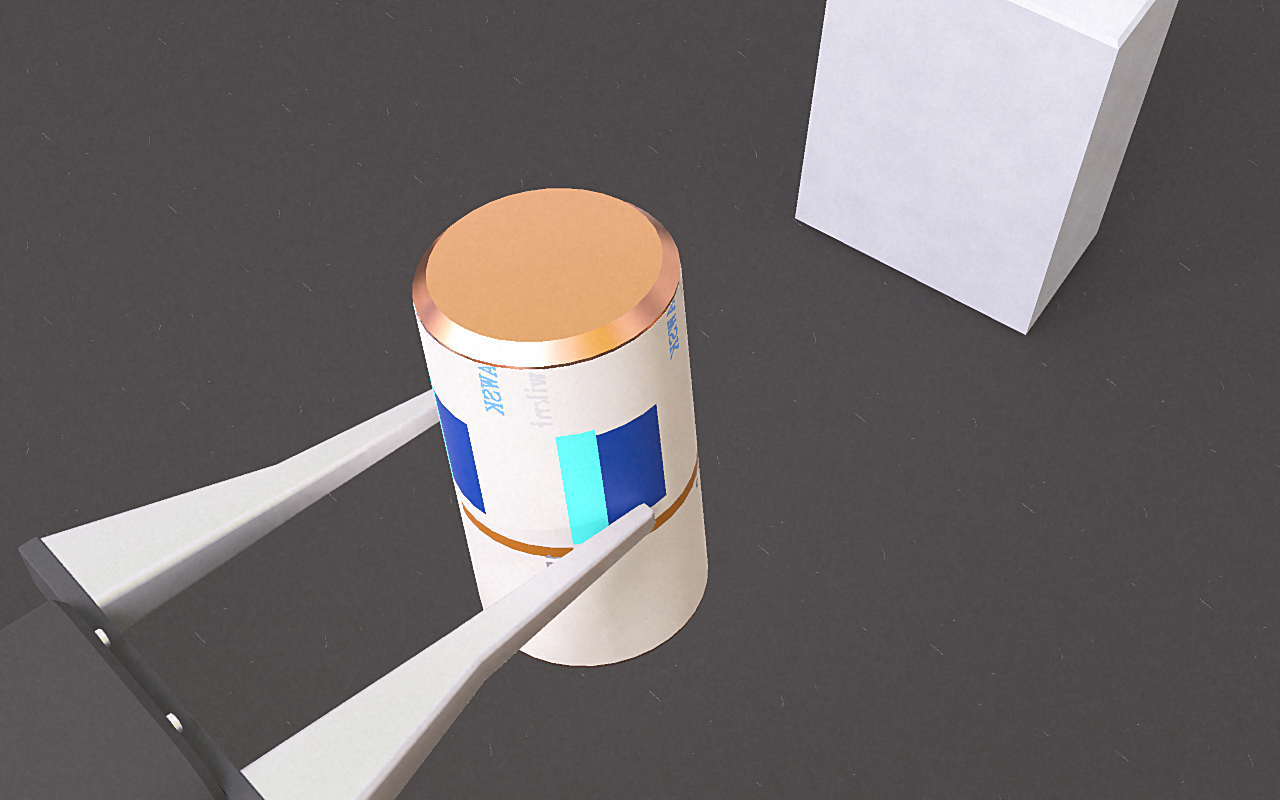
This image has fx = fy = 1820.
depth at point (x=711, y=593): 4.7 ft.
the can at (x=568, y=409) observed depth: 1.4 ft.
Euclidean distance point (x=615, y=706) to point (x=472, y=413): 3.2 ft.
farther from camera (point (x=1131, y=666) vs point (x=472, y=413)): Point (x=1131, y=666).
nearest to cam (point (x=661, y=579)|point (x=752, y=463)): Point (x=661, y=579).
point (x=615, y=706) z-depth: 4.5 ft.
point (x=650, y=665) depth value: 4.6 ft.
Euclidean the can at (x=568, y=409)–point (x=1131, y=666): 3.6 ft.
